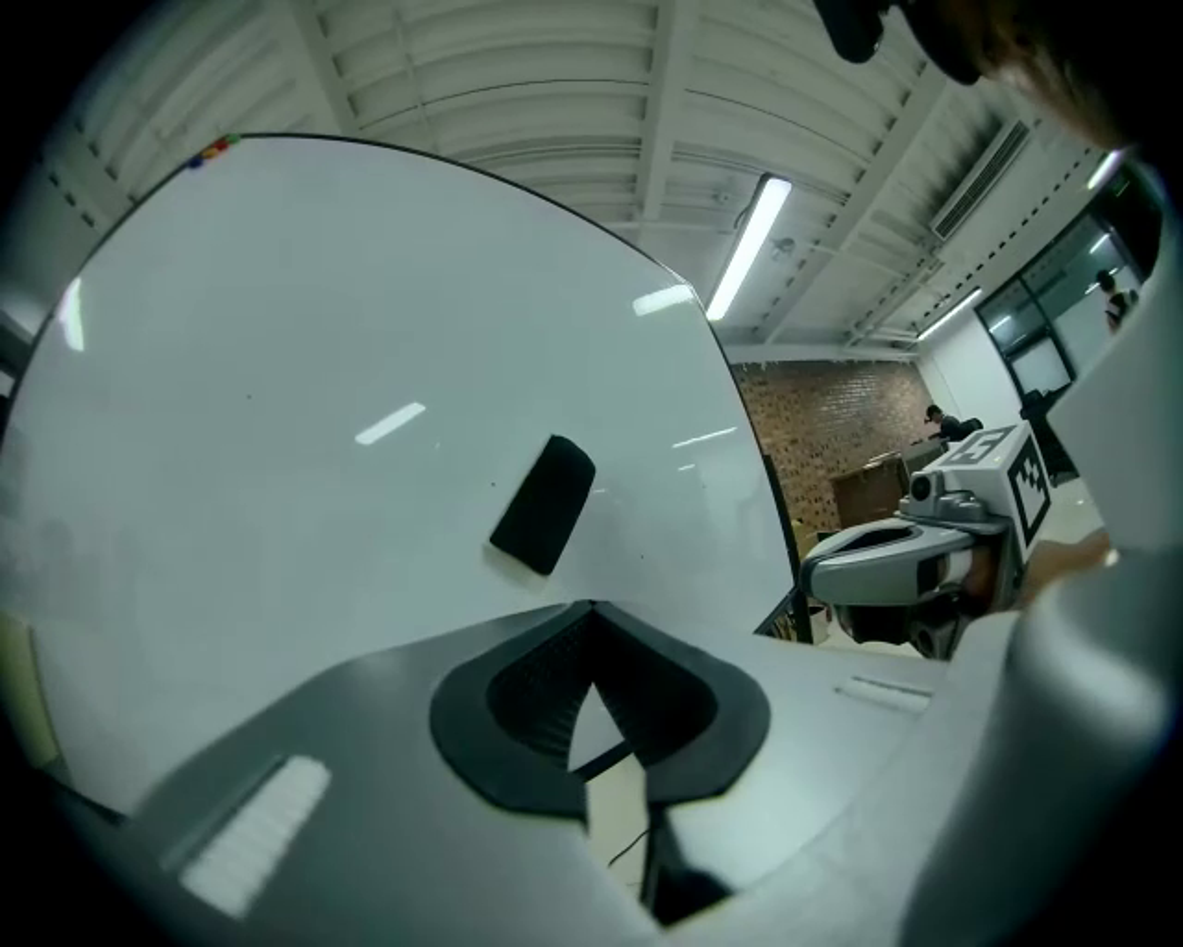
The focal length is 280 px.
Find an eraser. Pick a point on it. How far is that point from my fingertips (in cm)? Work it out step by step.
Where the fingertips would meet: pixel (612, 597), depth ~ 11.0 cm
Eraser: pixel (544, 505), depth ~ 24.5 cm
Ahead = object depth - fingertip depth = 24.5 - 11.0 = 13.5 cm
Right of the fingertips ~ -5.2 cm
Down from the fingertips ~ -2.1 cm
Total distance = sqrt(ahead**2 + right**2 + down**2) = sqrt(13.5**2 + (-5.2)**2 + (-2.1)**2) = 14.6 cm
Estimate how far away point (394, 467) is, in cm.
18.1
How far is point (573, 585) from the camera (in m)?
0.237
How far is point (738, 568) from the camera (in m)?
0.406
